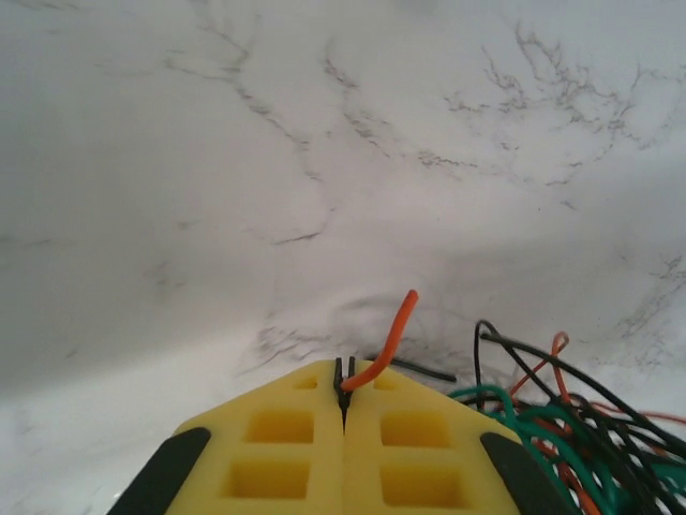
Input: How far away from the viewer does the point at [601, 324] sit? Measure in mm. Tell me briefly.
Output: Relative to the camera, the point at [601, 324] sits at a depth of 220 mm.
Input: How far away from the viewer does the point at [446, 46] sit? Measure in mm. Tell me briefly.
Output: Relative to the camera, the point at [446, 46] sits at a depth of 177 mm.
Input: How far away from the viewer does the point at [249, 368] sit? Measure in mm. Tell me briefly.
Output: Relative to the camera, the point at [249, 368] sits at a depth of 143 mm.
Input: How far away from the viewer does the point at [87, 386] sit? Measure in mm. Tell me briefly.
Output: Relative to the camera, the point at [87, 386] sits at a depth of 123 mm.
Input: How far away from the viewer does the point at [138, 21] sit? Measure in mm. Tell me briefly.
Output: Relative to the camera, the point at [138, 21] sits at a depth of 128 mm.
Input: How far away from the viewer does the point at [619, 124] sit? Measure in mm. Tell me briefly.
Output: Relative to the camera, the point at [619, 124] sits at a depth of 225 mm.
